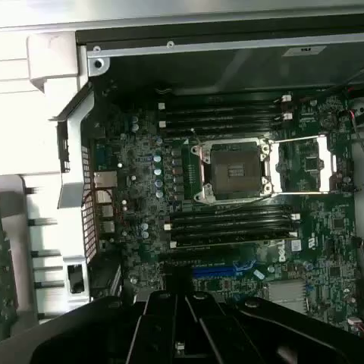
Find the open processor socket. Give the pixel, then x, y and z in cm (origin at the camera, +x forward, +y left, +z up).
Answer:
[236,170], at (35.7, -6.4, 1.3)

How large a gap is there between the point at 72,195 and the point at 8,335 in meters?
0.220

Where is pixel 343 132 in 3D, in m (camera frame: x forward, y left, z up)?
(0.372, -0.193, 0.060)

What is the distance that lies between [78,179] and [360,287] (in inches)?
14.16

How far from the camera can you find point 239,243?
14.14 inches

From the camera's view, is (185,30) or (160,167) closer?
(185,30)

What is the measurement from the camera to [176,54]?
0.692 ft

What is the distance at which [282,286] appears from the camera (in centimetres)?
36.1

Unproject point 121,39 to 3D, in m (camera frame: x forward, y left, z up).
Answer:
(0.198, 0.041, 0.096)

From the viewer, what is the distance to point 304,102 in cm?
36.0

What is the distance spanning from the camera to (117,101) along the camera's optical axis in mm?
342

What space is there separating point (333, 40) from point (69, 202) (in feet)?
0.701

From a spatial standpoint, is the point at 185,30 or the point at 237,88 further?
the point at 237,88

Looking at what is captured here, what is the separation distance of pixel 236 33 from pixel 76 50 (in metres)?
0.110

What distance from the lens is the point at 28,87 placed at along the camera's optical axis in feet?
1.158

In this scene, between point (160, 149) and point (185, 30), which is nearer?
point (185, 30)

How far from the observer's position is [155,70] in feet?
0.868

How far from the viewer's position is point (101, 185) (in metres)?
0.316
